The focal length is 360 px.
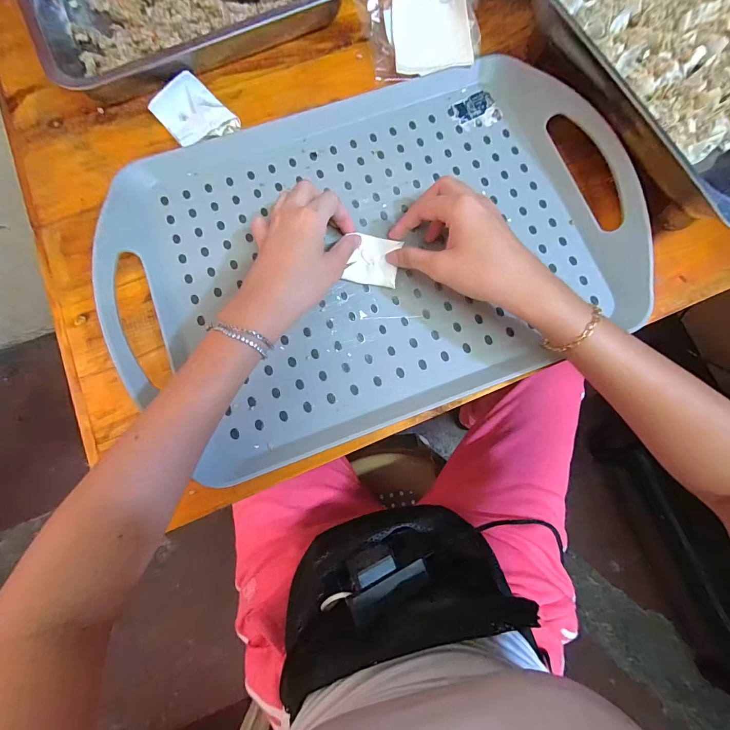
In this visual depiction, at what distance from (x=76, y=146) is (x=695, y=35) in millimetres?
596

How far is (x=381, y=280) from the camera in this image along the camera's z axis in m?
0.323

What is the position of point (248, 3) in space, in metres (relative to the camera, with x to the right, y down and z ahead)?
(-0.121, -0.375, 0.377)

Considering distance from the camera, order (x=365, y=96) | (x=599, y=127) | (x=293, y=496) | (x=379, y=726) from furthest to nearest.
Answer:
(x=293, y=496) → (x=365, y=96) → (x=599, y=127) → (x=379, y=726)

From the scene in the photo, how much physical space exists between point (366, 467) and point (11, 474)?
116.2 centimetres

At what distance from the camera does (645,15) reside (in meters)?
0.336

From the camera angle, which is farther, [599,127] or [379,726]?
[599,127]

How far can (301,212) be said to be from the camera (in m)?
0.266

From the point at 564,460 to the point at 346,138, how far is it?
0.483 metres

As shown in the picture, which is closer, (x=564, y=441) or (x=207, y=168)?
(x=207, y=168)

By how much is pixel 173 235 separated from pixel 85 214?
0.096 metres

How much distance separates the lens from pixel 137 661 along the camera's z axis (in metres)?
0.876

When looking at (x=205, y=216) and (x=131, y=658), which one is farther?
(x=131, y=658)

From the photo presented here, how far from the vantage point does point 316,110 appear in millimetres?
361

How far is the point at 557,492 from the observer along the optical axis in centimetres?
47.8

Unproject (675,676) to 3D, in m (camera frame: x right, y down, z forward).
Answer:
(0.765, 0.767, 0.894)

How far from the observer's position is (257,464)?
0.945 feet

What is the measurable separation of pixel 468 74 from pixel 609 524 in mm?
1134

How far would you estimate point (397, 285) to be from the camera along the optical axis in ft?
1.076

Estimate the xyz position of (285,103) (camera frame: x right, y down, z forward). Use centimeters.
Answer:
(-8.0, -26.2, 36.4)

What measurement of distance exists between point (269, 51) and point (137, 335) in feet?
1.085

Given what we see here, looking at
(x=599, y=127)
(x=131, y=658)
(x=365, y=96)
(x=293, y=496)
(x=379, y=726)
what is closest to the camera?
(x=379, y=726)

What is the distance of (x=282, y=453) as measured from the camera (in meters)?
0.291
